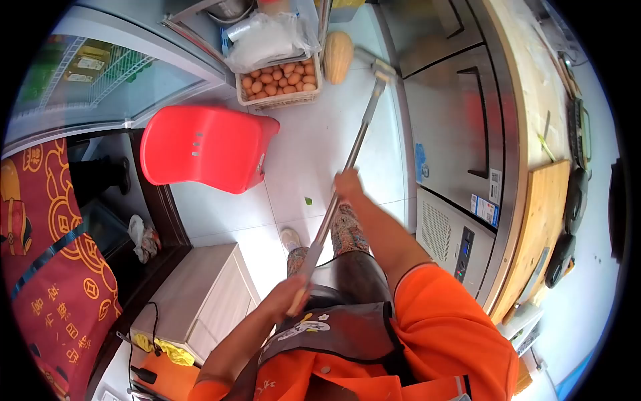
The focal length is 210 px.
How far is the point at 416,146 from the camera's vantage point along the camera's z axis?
0.890m

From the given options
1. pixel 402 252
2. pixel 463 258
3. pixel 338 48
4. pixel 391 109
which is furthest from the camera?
pixel 391 109

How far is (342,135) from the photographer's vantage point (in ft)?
3.337

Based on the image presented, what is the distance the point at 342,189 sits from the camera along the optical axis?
0.519 m

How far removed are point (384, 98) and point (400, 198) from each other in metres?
0.590

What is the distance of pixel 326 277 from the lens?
0.688 m

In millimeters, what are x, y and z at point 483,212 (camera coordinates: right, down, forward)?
(551, 9, 490)

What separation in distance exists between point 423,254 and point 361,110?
2.870 ft

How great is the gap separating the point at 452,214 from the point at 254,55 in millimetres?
953

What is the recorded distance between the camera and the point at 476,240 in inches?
21.06

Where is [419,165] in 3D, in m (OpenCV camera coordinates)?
(0.534, -0.222, 0.907)

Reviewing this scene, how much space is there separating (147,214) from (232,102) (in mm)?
868

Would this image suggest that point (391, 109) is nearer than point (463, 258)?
No

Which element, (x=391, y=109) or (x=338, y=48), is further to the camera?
(x=391, y=109)

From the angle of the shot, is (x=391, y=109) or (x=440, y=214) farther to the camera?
(x=391, y=109)

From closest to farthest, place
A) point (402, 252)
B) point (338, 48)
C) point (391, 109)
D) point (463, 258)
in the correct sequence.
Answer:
point (402, 252) < point (463, 258) < point (338, 48) < point (391, 109)

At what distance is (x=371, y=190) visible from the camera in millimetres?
1171

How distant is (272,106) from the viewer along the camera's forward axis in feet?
2.887

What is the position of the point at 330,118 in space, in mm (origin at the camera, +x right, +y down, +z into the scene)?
(98, -470, 980)

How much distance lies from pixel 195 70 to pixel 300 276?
2.234 ft

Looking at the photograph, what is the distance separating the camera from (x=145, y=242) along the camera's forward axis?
960 mm

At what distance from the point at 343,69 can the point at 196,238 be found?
135.5 cm

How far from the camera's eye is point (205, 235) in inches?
48.24
